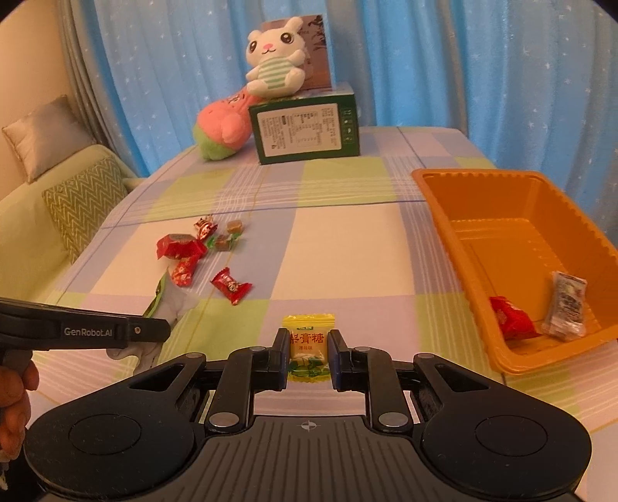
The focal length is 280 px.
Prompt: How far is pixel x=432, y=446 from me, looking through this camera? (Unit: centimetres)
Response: 4.6

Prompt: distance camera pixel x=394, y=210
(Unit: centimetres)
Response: 38.7

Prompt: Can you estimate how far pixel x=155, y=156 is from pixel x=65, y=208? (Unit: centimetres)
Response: 53.1

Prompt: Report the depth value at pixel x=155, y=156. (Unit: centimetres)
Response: 124.1

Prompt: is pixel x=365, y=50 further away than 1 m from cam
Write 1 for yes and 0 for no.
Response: 0

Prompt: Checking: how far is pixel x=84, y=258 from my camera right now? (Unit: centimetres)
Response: 42.7

